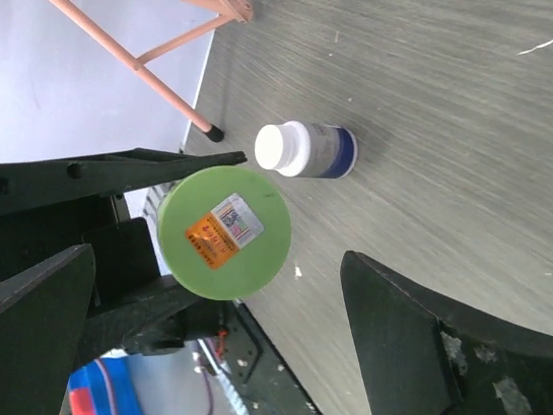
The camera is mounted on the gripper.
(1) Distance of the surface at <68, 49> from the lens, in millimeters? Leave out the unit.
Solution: 608
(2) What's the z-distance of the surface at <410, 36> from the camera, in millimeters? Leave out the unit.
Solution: 376
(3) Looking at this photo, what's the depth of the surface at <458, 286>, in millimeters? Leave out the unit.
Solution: 346
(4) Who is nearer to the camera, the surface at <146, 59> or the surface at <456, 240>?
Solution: surface at <456, 240>
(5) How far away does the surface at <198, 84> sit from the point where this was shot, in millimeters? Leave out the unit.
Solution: 669
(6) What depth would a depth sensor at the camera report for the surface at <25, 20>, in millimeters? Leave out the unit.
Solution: 559
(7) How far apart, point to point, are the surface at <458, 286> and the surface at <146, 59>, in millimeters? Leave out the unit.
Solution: 405
